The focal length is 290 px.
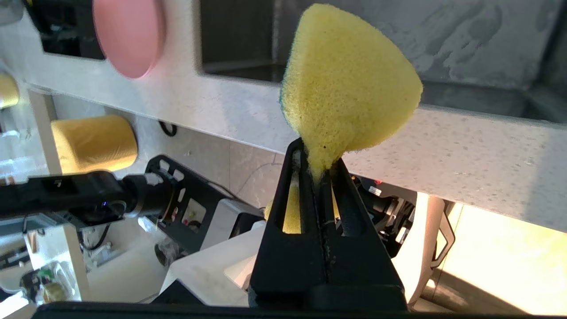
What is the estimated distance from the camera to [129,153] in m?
2.10

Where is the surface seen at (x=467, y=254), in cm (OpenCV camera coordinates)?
(73.8, 37.2, 113.5)

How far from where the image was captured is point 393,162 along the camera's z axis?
345 millimetres

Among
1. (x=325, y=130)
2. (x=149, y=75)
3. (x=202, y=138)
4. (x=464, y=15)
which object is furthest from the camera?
(x=202, y=138)

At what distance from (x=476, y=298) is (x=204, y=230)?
118.3 cm

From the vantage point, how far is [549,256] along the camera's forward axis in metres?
1.00

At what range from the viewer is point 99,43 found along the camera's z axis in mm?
630

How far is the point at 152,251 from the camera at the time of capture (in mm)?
1938

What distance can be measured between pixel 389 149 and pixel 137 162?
7.401 feet

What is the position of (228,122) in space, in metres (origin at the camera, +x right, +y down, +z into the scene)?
(-0.092, -0.065, 0.475)

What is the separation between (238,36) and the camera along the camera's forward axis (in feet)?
1.76

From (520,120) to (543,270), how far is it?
1.11 m

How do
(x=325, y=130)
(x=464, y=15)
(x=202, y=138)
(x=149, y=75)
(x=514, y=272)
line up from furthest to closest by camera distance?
(x=202, y=138) → (x=514, y=272) → (x=149, y=75) → (x=464, y=15) → (x=325, y=130)

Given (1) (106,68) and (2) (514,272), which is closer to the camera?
(1) (106,68)

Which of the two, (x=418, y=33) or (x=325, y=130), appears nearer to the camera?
(x=325, y=130)

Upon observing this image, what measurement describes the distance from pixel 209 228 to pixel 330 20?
51.5cm

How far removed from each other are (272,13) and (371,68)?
0.56 meters

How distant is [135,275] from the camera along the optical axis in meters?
1.64

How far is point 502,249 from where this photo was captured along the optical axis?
106.8cm

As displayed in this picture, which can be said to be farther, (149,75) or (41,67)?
(41,67)

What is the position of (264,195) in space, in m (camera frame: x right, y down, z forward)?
(-0.106, 0.189, 1.592)

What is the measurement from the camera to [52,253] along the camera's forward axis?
4.129 ft

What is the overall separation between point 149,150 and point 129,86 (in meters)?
1.64
